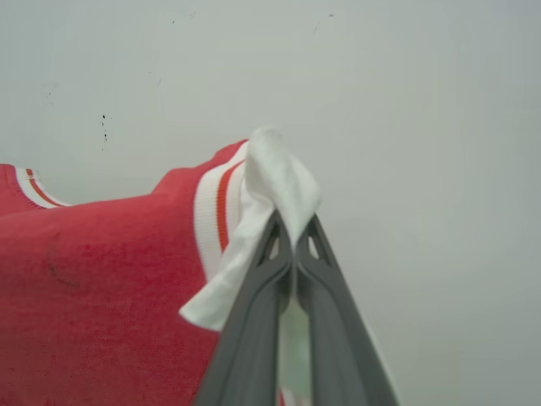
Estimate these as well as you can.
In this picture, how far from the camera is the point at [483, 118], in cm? Approximately 35.3 cm.
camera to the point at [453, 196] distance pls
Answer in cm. Close to 38.1 cm.
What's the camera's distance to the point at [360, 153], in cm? Depth: 39.4 cm.
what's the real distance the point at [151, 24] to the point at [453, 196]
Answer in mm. Looks like 441 mm.
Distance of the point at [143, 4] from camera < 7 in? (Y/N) N
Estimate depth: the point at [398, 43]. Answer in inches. I'd say 14.2 in.
